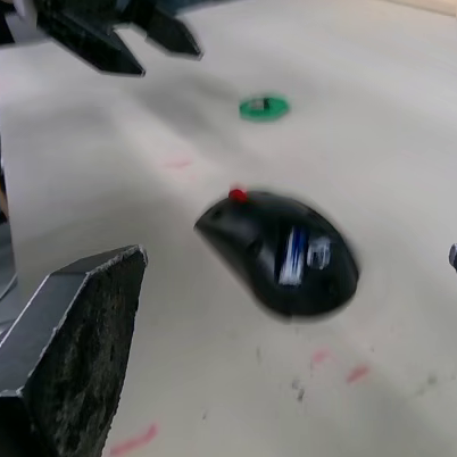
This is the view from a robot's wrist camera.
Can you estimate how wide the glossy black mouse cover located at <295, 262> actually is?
about 5.8 centimeters
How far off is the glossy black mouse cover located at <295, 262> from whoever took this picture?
about 22.7 centimeters
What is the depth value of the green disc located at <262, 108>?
about 41.7 centimeters
